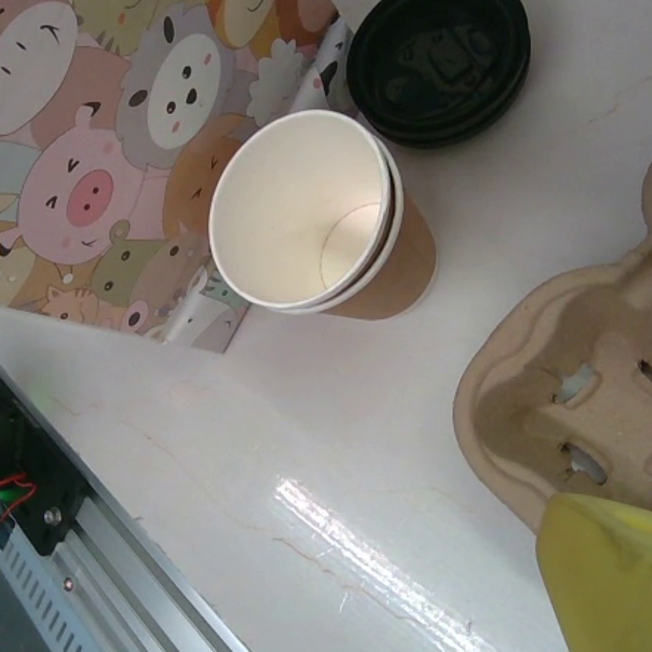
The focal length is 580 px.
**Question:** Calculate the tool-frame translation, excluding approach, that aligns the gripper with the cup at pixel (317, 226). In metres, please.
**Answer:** Right by 0.037 m, down by 0.030 m

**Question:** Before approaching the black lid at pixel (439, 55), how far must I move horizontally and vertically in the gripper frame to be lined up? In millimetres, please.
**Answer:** Right by 101 mm, up by 57 mm

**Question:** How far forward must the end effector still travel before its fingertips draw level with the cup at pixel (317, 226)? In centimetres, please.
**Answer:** 24.3 cm

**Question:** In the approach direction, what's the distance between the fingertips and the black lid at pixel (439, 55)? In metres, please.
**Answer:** 0.272 m

